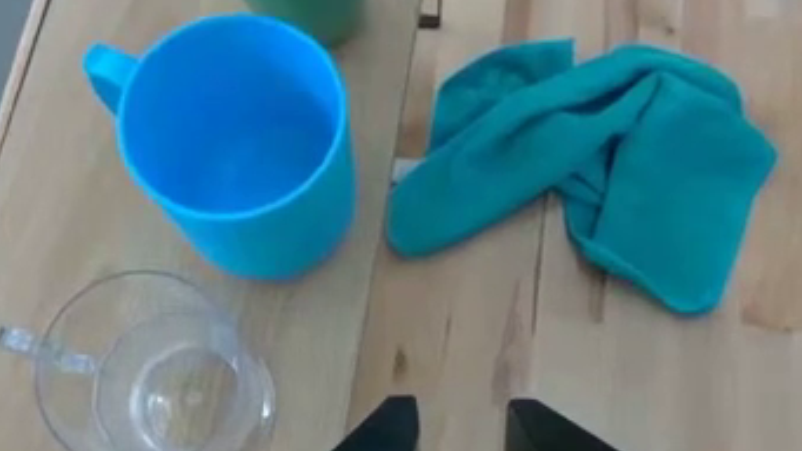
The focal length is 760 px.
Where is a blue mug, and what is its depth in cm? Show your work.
Pixel: (234, 135)
Endpoints: (201, 18), (266, 278)
Apparent span = sqrt((266 - 201)^2 + (278 - 18)^2) = 268 px
True span: about 11.3 cm
Depth = focal length * true span / apparent span = 760 * 11.3 / 268 = 32.0 cm
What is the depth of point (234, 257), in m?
0.33
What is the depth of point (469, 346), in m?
0.53
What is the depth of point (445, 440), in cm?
50.9
